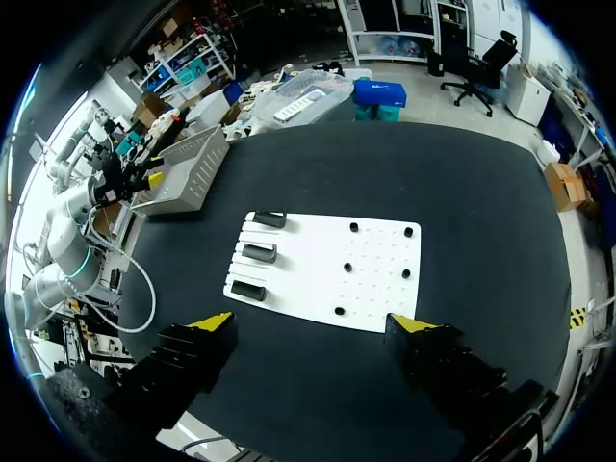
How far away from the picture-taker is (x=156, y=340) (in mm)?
335

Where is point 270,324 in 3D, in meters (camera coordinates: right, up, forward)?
(-0.062, -0.125, 0.283)

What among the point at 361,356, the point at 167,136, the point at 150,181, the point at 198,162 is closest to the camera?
the point at 361,356

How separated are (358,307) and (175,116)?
59.44 inches

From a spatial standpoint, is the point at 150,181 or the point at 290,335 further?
the point at 150,181

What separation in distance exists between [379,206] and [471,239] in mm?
161

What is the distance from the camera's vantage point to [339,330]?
254 millimetres

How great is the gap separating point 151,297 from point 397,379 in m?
0.552

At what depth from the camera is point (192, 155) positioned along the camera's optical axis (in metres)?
0.550

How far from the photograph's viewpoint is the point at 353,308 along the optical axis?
254 millimetres

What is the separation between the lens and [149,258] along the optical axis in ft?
1.449

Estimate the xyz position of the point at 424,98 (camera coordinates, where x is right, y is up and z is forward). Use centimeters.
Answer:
(114.8, 145.8, 144.3)

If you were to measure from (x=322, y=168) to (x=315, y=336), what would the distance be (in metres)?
0.293

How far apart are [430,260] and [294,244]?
208mm

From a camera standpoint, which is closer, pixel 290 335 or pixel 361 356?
pixel 361 356

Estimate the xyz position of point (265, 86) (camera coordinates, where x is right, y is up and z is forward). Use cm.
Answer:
(-31.3, 104.0, 103.6)

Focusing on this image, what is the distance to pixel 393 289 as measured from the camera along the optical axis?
0.248 m

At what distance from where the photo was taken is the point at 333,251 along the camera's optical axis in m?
0.293

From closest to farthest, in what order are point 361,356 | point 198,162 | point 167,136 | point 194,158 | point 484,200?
point 361,356
point 484,200
point 198,162
point 194,158
point 167,136

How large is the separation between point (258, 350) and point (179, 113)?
1.536m

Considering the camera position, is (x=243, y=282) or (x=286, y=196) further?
(x=286, y=196)

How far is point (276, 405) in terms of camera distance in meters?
0.231

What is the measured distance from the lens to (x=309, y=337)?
261 mm
